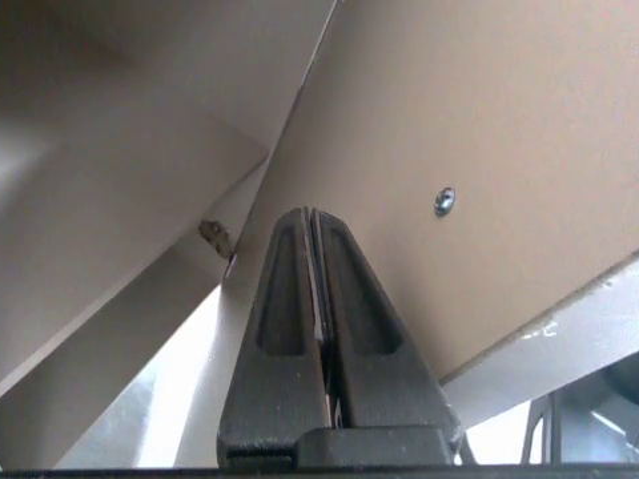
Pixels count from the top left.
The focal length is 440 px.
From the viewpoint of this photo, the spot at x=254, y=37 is 442mm away.
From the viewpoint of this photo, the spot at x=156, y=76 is 501mm away.
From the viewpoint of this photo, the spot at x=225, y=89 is 489mm away.
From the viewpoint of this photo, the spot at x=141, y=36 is 474mm away.
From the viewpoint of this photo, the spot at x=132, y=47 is 485mm away.
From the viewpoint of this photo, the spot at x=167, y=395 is 683mm away.
